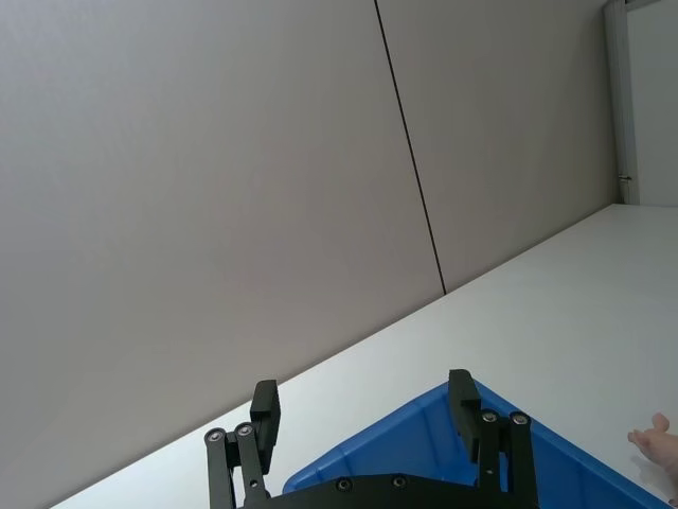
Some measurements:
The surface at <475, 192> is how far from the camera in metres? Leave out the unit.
0.652

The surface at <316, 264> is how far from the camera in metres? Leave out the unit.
0.554

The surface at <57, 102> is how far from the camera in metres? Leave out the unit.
0.402

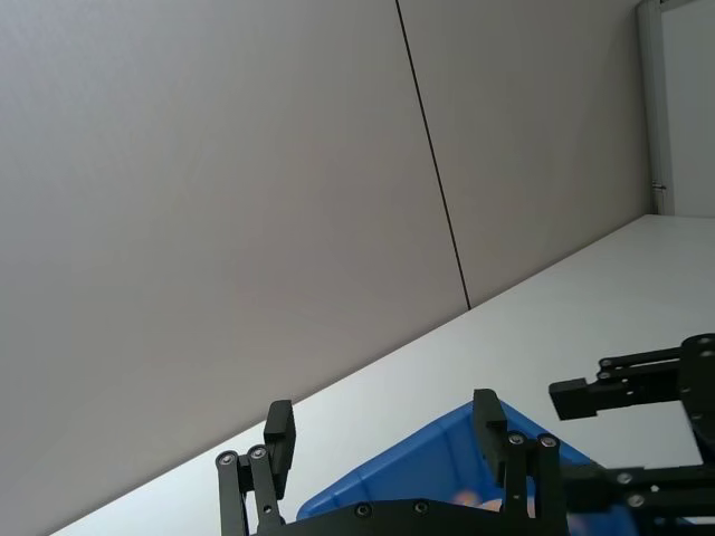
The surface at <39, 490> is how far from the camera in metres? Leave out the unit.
0.436

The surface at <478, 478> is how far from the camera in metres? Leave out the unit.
0.353

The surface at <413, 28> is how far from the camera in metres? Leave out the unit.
0.542

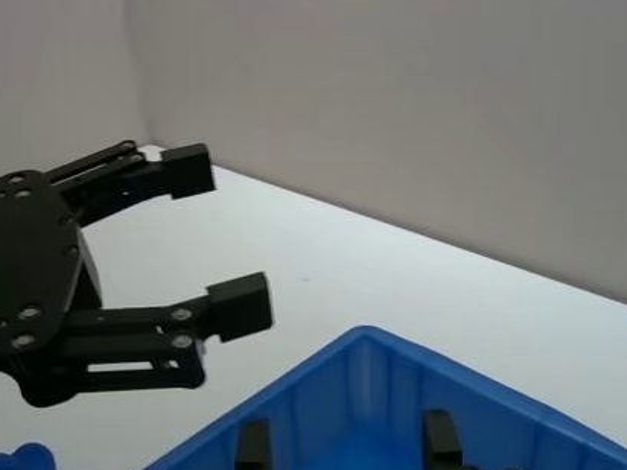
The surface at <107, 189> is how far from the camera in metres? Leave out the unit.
0.224

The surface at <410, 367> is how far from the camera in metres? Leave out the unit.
0.346

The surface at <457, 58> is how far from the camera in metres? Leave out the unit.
0.533

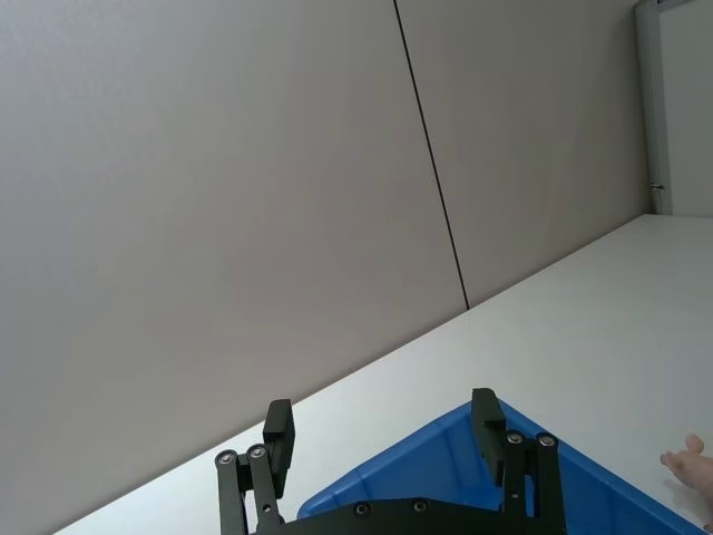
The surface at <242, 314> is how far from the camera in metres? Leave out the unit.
0.509

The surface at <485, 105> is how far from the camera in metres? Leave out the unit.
0.609

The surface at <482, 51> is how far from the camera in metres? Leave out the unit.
0.592

